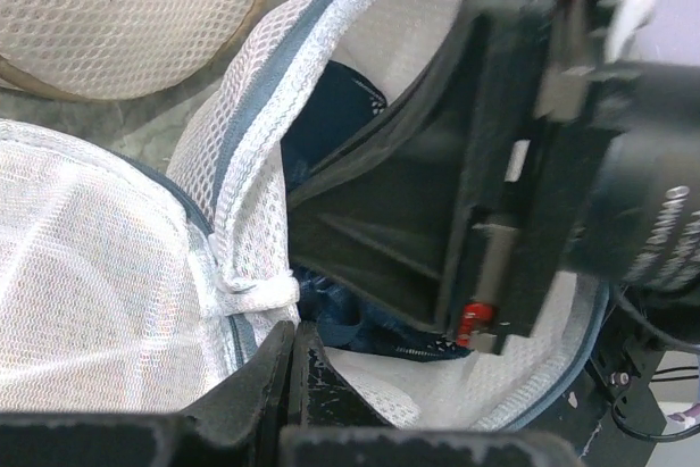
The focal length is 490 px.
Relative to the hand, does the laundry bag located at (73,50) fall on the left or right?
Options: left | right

left

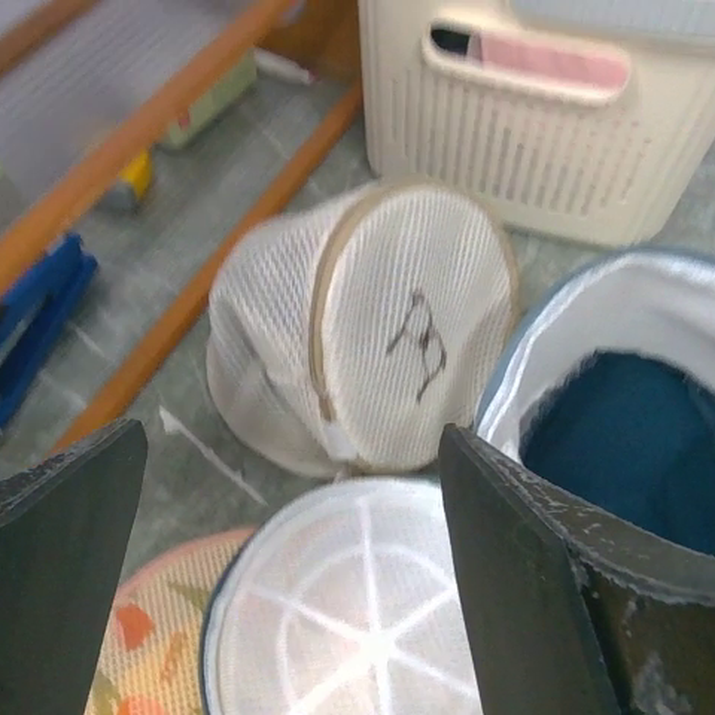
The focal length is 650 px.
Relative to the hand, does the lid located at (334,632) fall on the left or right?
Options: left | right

right

